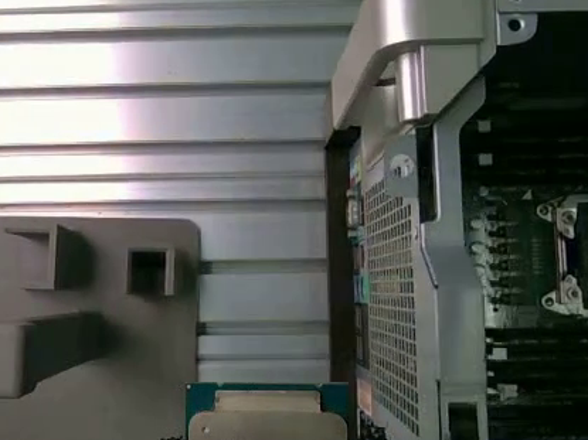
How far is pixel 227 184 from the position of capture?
0.369 metres

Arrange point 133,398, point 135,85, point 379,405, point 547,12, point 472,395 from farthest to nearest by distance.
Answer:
1. point 135,85
2. point 133,398
3. point 379,405
4. point 547,12
5. point 472,395

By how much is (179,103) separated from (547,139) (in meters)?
0.236

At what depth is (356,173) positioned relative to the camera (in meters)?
0.338

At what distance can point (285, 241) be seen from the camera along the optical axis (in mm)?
367

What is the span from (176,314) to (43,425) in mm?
110

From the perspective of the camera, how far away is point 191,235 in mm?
359

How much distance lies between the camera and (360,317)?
1.078 ft

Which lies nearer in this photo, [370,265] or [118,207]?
[370,265]

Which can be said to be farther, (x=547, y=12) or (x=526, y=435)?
(x=526, y=435)

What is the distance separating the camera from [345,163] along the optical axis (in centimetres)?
35.7

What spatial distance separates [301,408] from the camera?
15.4cm

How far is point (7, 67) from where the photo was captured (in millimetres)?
367

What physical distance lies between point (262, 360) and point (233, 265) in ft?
0.210

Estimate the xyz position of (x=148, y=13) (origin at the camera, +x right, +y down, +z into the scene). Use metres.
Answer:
(-0.099, -0.141, 0.378)

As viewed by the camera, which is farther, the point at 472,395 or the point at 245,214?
the point at 245,214

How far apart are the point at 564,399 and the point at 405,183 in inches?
8.43

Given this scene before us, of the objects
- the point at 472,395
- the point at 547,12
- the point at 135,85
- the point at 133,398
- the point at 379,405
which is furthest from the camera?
the point at 135,85

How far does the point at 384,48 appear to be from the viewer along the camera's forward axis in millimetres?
217

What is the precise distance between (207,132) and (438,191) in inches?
7.62

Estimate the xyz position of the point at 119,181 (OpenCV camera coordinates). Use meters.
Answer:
(-0.115, -0.025, 0.364)

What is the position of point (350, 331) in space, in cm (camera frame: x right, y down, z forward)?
(3.4, 6.8, 34.4)

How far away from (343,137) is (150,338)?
0.565 feet
